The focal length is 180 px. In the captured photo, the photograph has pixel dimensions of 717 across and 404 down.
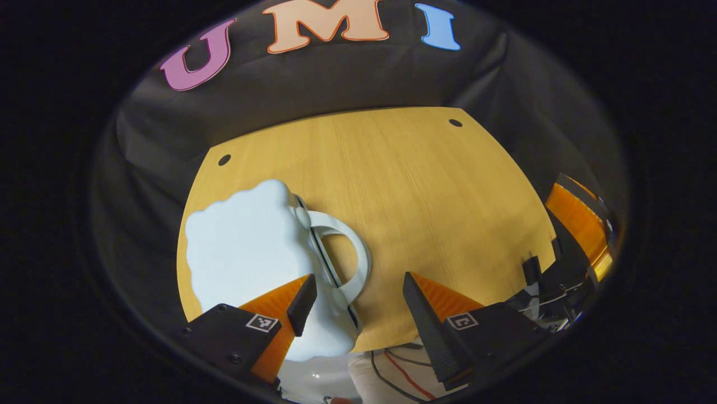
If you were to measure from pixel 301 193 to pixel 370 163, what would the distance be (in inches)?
6.96

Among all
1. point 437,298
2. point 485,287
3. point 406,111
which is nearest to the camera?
point 437,298

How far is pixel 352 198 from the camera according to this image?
36.1 cm

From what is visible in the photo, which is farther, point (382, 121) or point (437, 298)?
point (382, 121)

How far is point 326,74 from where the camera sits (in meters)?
0.384

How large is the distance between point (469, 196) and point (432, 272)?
21.7 centimetres

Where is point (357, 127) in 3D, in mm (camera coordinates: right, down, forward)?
(-1, -262, 486)

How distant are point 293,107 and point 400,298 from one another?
640 millimetres

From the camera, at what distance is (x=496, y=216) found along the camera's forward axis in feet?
1.092

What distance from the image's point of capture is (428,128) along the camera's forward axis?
0.486 m

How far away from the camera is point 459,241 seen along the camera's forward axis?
0.311 m

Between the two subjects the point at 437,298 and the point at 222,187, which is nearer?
the point at 437,298

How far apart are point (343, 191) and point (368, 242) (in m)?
0.131

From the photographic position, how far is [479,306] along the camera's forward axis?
75mm

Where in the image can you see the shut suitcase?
[246, 246]

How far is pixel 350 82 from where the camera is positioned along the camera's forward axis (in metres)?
0.426

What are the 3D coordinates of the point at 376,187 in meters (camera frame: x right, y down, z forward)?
(0.038, -0.042, 0.374)

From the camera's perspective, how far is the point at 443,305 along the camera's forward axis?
0.279 feet
